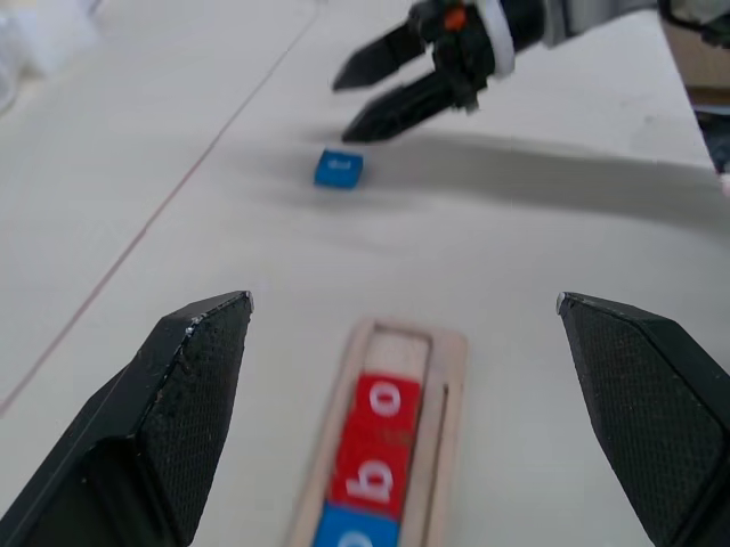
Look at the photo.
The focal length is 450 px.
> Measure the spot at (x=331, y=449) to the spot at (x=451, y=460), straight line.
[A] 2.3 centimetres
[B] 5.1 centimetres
B
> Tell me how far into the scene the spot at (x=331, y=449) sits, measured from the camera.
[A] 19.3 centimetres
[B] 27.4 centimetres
A
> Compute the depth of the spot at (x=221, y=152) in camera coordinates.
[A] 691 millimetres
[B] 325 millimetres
B
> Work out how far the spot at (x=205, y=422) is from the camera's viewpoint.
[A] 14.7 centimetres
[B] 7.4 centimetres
B
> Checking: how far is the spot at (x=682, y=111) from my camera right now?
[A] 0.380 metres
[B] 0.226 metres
A
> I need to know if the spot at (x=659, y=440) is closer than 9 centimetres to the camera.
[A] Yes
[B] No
A
